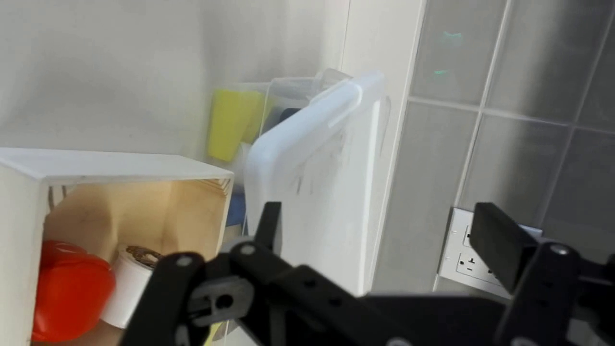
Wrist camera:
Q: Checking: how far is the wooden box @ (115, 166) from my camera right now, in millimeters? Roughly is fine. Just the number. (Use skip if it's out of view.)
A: 203
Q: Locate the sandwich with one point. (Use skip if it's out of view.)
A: skip
